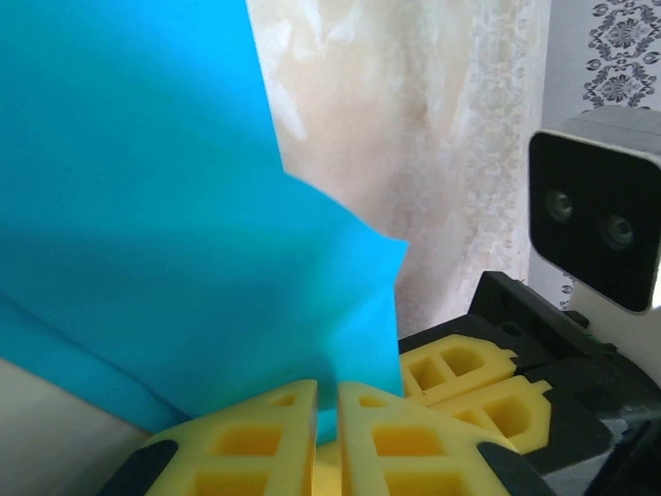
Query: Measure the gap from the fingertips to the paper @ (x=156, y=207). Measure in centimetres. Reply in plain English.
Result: roughly 5.8 cm
